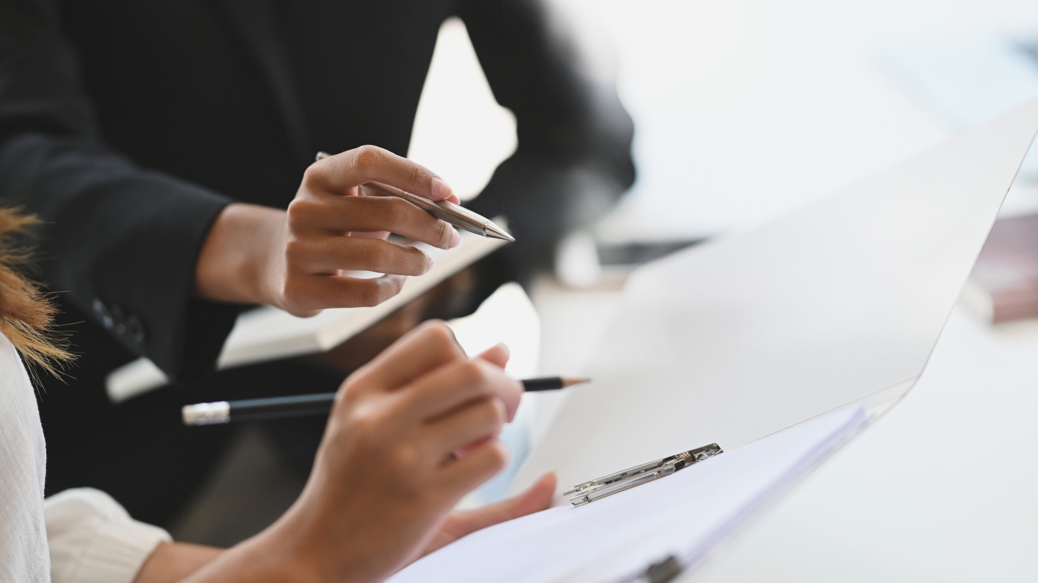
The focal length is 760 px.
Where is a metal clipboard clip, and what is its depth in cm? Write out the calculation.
Location: (638, 474)
Edge pixels: (565, 495), (718, 447)
Apparent span = √((718 - 565)² + (495 - 447)²) = 160 px
Real span ≈ 7.8 cm
Depth = focal length · real span / apparent span = 760 · 7.8 / 160 = 37.0 cm
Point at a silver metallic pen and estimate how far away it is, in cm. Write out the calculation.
Location: (439, 210)
Edge pixels: (317, 158), (514, 239)
Apparent span = √((514 - 317)² + (239 - 158)²) = 213 px
Real span ≈ 9.9 cm
Depth = focal length · real span / apparent span = 760 · 9.9 / 213 = 35.3 cm
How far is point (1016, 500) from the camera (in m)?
0.52
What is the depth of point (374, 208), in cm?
35.8
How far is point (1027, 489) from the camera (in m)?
0.53
